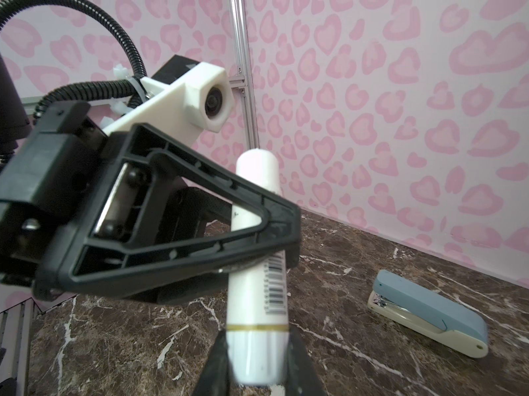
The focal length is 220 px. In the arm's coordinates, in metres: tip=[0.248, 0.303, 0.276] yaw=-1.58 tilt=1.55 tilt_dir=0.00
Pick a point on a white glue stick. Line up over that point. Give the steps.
White glue stick: pixel (258, 334)
Going straight down, the gripper lands at: (252, 325)
Gap right in the image ≈ 0.003 m
Gap up in the image ≈ -0.012 m
Image right, in the arm's axes = (cos(yaw), sin(yaw)) = (cos(-1.58), sin(-1.58)) = (-0.009, -1.000)
Image up, in the arm's axes = (-sin(yaw), cos(yaw)) = (1.000, -0.009)
Move = gap right * image right + gap up * image up = 0.003 * (-0.009, -1.000) + (-0.012) * (1.000, -0.009) = (-0.012, -0.003) m
Goal = tip + move = (0.248, 0.303) + (-0.012, -0.003) = (0.236, 0.300) m
Length of the move = sqrt((-0.012)^2 + (-0.003)^2) = 0.012 m
Lined up to begin with (within 0.02 m)? 0.012 < 0.02, so yes
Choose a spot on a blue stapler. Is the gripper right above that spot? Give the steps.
Blue stapler: pixel (401, 300)
Going straight down, the gripper lands at: (252, 325)
Gap right in the image ≈ 0.204 m
Gap up in the image ≈ 0.182 m
Image right, in the arm's axes = (cos(yaw), sin(yaw)) = (cos(-1.58), sin(-1.58)) = (-0.009, -1.000)
Image up, in the arm's axes = (-sin(yaw), cos(yaw)) = (1.000, -0.009)
Move = gap right * image right + gap up * image up = 0.204 * (-0.009, -1.000) + 0.182 * (1.000, -0.009) = (0.180, -0.206) m
Goal = tip + move = (0.248, 0.303) + (0.180, -0.206) = (0.428, 0.097) m
Length of the move = sqrt(0.180^2 + (-0.206)^2) = 0.274 m
Lined up (within 0.02 m)? 0.274 >= 0.02, so no
